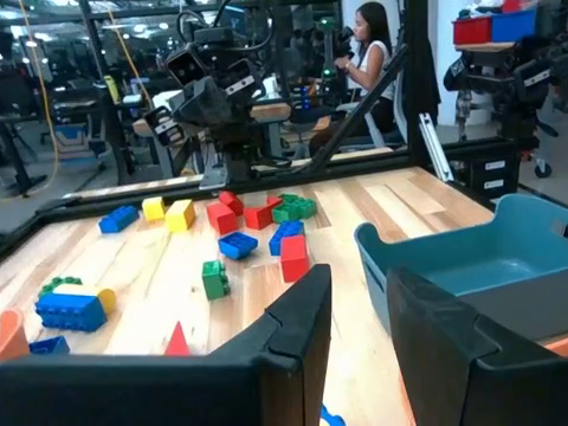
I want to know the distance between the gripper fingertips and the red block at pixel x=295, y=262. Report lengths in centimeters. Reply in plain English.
The distance from the fingertips to the red block at pixel x=295, y=262 is 28.5 centimeters.
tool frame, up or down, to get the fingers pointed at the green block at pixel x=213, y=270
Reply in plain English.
In the gripper's own frame, the vertical direction toward the green block at pixel x=213, y=270 is down.
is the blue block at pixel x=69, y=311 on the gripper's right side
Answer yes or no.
no
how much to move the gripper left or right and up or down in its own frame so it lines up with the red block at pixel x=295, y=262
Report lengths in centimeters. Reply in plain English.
The sideways and vertical offset from the gripper's axis to the red block at pixel x=295, y=262 is 4.3 centimeters left and 12.1 centimeters down.
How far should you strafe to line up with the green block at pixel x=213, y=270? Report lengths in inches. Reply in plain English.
The lateral shift required before the jaws line up with the green block at pixel x=213, y=270 is 4.8 inches left.
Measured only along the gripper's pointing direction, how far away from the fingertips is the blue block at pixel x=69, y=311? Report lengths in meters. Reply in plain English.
Projected onto the approach axis, the distance from the fingertips to the blue block at pixel x=69, y=311 comes to 0.198 meters.
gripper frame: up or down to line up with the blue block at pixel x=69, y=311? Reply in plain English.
For pointing at the blue block at pixel x=69, y=311, the required vertical shift in the tool frame is down.
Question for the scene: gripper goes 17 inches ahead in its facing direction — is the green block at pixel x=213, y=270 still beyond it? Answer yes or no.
no
